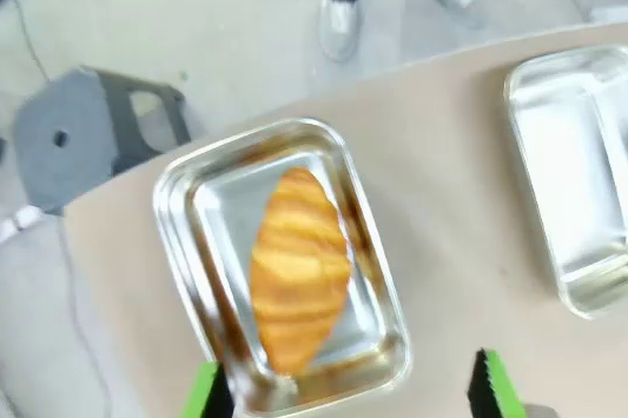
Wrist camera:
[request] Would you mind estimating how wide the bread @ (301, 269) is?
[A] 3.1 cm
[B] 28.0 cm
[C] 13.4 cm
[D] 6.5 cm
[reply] D
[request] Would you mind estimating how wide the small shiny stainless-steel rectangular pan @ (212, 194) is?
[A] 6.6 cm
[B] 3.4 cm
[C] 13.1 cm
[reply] C
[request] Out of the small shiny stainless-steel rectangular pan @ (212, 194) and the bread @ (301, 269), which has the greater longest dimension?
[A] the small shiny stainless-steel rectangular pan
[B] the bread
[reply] A
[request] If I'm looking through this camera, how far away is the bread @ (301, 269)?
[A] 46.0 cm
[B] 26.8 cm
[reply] B
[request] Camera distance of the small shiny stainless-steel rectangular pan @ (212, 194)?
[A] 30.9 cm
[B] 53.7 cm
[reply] A
